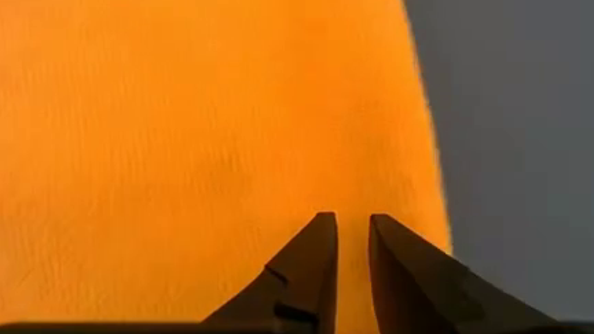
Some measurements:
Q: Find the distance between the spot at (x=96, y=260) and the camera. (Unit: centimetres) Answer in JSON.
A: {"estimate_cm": 12.4}
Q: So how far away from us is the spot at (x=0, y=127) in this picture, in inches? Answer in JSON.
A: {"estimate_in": 5.0}
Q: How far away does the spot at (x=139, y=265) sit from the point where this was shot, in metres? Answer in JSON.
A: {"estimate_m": 0.124}
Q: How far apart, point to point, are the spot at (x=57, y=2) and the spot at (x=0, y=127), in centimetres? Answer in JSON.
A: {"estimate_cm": 4.1}
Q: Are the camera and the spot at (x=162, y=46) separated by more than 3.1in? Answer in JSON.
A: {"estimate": true}
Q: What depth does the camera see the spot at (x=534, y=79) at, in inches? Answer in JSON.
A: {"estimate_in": 6.1}
